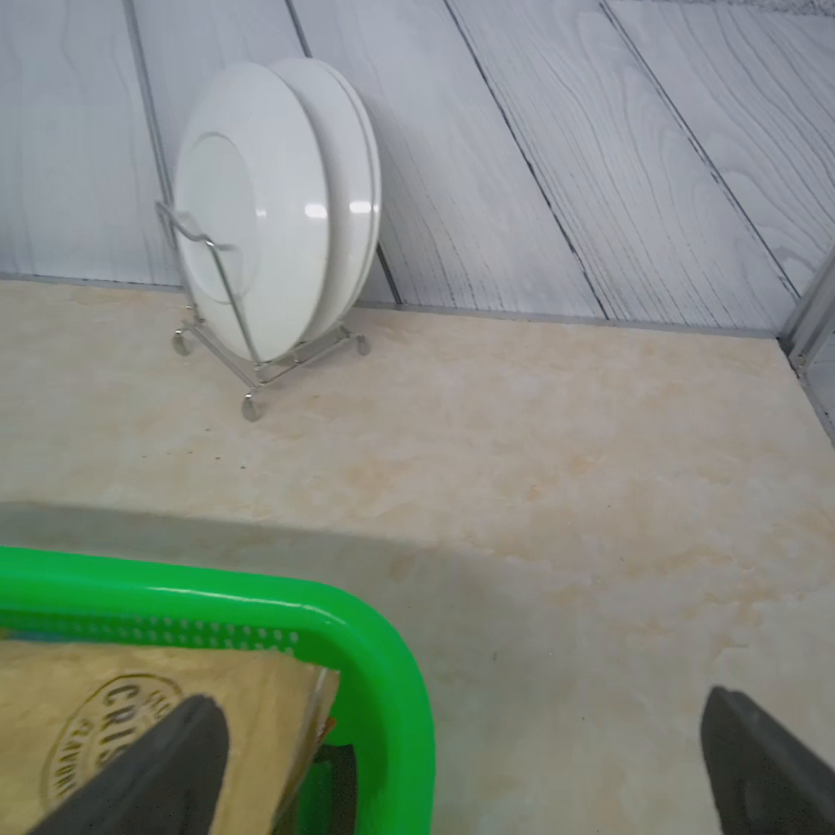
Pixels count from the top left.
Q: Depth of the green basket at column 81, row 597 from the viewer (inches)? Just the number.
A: 8.7
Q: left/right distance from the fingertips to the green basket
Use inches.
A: left: 6.8
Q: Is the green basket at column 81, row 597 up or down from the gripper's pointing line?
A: down
